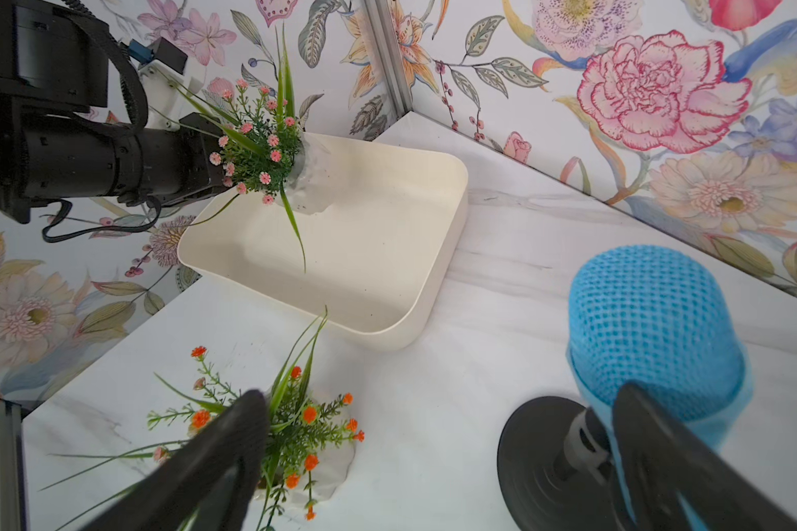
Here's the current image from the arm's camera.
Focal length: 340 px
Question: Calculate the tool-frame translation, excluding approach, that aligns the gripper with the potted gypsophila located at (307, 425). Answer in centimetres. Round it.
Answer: You'd move 9 centimetres to the left and 14 centimetres down.

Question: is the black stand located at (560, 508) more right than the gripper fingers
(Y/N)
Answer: Y.

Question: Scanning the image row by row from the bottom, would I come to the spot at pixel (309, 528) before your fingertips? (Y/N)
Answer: Y.

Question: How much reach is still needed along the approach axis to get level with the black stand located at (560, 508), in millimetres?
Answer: 94 millimetres along the approach axis.

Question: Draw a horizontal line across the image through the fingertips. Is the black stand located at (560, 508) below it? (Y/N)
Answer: Y.

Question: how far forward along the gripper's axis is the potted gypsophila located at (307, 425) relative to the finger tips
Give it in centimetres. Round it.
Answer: Approx. 9 centimetres.

